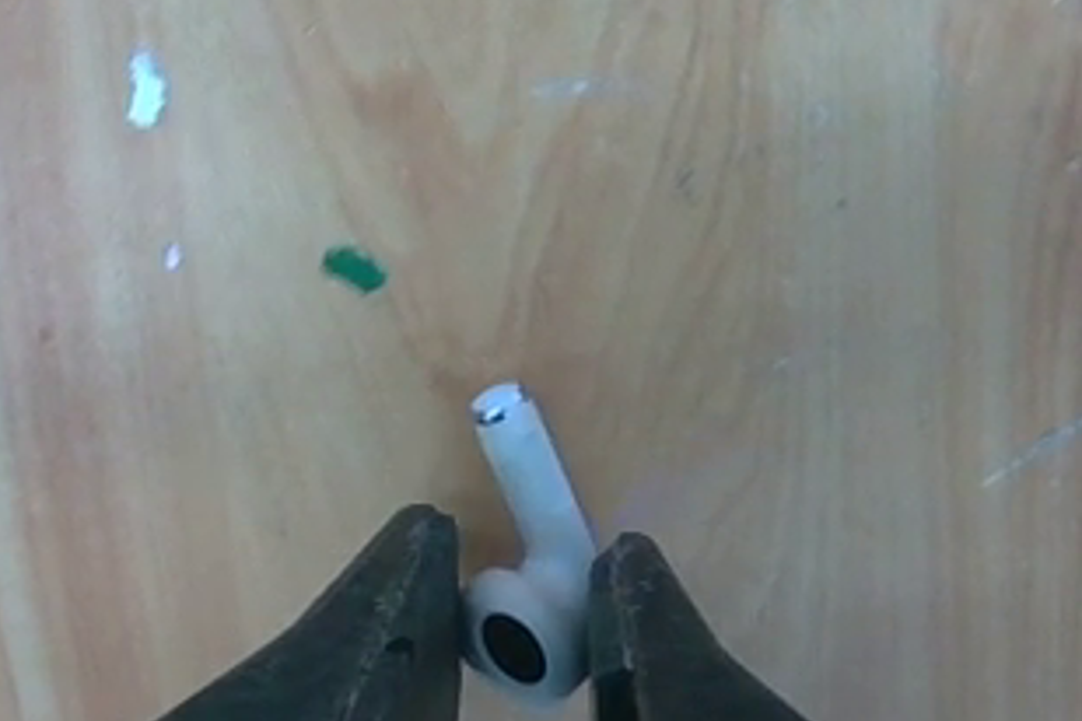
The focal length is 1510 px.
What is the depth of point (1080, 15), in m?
0.14
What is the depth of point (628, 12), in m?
0.14
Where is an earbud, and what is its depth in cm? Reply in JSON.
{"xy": [519, 596], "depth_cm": 14.7}
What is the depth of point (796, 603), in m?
0.16
